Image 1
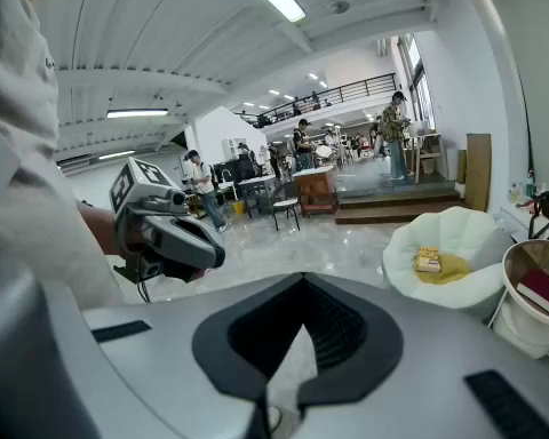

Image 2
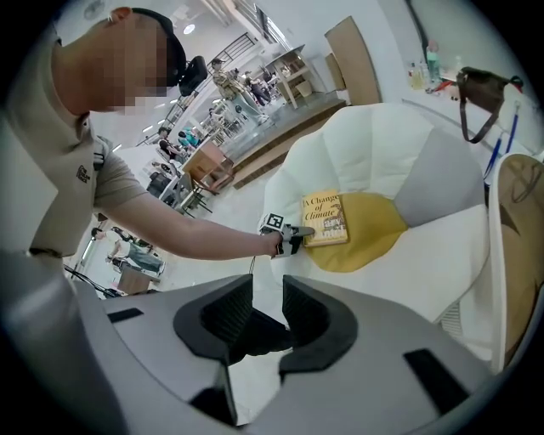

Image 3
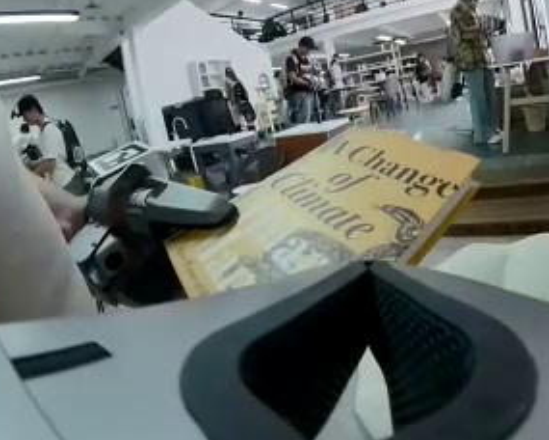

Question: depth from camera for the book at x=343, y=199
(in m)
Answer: About 0.23 m from the camera.

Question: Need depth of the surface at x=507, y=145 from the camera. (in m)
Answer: Estimated at 1.78 m.

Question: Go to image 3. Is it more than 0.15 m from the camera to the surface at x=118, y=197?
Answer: Yes.

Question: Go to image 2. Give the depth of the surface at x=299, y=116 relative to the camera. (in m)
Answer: 1.49 m.

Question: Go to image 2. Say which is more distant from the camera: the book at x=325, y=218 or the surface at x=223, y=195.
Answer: My answer is the surface at x=223, y=195.

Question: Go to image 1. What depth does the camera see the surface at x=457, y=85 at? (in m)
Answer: Somewhere near 1.04 m.

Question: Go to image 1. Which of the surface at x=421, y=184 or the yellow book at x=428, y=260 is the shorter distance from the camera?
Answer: The yellow book at x=428, y=260 is closest.

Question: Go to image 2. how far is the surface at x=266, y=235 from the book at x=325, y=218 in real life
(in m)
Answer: Estimated: 0.24 m.

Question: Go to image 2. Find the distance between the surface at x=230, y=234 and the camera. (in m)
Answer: 0.36 m, roughly.

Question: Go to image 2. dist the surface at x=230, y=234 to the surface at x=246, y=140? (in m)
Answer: Best guess: 2.36 m.

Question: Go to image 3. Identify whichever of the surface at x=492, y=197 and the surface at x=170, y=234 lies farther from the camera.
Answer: Farther: the surface at x=492, y=197

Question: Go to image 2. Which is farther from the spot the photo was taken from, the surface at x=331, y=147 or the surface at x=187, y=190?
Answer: The farther one is the surface at x=187, y=190.

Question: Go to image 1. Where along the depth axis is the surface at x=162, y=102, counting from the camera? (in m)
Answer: Roughly 3.04 m.

